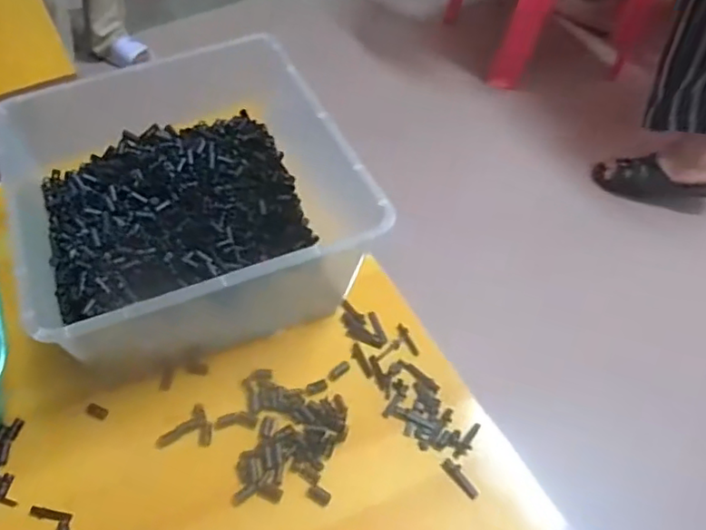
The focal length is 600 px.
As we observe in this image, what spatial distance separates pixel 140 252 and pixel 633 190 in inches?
48.15

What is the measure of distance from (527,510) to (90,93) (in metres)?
0.567

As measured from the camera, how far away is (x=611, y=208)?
5.061 ft

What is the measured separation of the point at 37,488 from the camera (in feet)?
1.508

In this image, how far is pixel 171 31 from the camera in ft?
5.380

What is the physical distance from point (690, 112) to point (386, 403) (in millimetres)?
1079

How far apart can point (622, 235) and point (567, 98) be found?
468 mm

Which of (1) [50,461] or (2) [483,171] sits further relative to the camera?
(2) [483,171]

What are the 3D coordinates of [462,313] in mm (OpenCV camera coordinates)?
(262, 128, 1638)

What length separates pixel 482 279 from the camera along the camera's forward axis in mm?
1626

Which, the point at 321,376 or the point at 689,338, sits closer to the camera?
the point at 321,376

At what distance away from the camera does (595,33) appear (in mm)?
1867

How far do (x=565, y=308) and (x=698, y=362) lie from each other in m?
0.275

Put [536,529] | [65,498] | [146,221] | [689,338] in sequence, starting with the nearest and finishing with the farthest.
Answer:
1. [65,498]
2. [536,529]
3. [146,221]
4. [689,338]

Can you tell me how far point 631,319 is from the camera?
5.000 feet

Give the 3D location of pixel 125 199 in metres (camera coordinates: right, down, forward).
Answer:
(-0.234, -0.067, 0.582)

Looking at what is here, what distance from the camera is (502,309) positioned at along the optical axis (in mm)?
1613

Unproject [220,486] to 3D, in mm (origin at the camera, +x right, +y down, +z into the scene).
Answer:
(-111, 184, 482)

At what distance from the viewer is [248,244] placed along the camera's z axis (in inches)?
24.00

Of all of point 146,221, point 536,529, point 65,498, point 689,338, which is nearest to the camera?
point 65,498

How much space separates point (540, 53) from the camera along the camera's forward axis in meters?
1.803

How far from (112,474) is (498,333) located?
126.1 cm

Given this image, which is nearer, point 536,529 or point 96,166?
point 536,529
